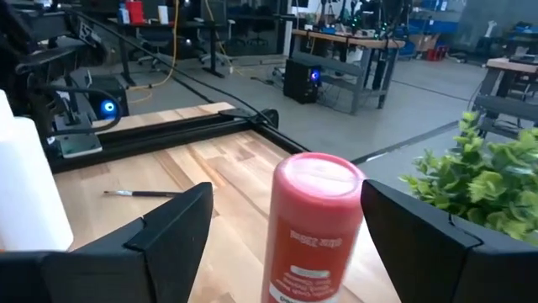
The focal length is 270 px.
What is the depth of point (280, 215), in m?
0.133
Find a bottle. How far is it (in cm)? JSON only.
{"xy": [313, 227], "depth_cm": 12.4}
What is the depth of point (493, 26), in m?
4.743
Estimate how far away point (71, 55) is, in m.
0.474
